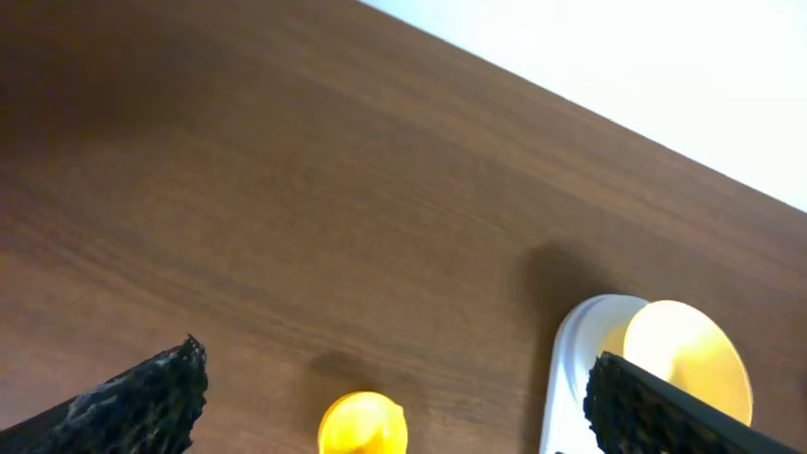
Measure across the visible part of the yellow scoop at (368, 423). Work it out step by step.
Real size ≈ 6.2 cm
Edges: (320, 423), (405, 423)
Size in the image = 405 − 320 = 85 px
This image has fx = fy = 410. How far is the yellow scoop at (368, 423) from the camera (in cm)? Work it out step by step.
Distance from the camera = focal length × real size / size in the image = 410 × 6.2 / 85 = 29.9 cm
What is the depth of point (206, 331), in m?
0.323
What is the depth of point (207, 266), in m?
0.343
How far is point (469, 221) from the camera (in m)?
0.430
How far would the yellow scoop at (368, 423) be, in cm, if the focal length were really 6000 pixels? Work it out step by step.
Distance from the camera = focal length × real size / size in the image = 6000 × 6.2 / 85 = 437.6 cm
